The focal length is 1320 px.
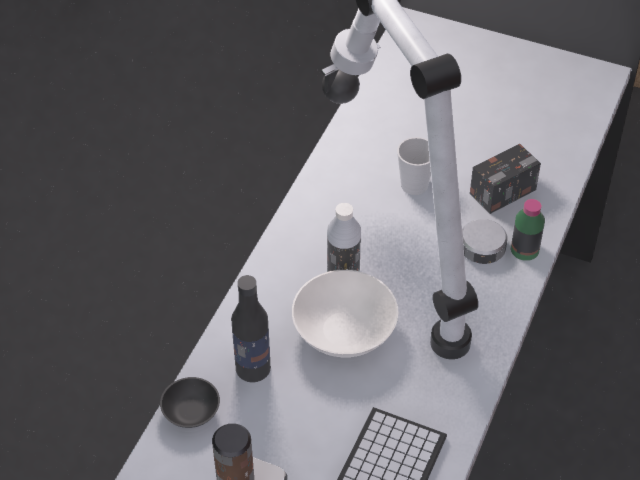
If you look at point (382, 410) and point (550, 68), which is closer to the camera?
point (382, 410)

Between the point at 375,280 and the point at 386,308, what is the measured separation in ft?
0.174

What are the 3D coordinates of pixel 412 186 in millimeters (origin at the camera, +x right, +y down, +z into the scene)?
(174, -101, 2479)

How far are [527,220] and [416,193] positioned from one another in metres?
0.256

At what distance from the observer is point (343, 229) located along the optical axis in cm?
225.8

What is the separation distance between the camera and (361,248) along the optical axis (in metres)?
2.415

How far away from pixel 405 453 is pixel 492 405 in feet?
0.595

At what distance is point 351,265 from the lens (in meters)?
2.320

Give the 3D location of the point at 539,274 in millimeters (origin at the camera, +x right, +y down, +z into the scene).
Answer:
(395, 62, 2373)

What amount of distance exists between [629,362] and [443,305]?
1.005 metres

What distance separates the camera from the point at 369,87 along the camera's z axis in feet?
8.846

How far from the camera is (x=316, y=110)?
3554mm

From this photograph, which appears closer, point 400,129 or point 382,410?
point 382,410

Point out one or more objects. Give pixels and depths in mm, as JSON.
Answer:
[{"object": "bowl", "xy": [190, 402], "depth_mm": 2192}]

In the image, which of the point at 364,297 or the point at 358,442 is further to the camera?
the point at 364,297

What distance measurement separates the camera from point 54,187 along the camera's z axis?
3372 millimetres

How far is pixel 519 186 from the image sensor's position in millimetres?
2462

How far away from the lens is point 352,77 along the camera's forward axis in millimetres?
2300
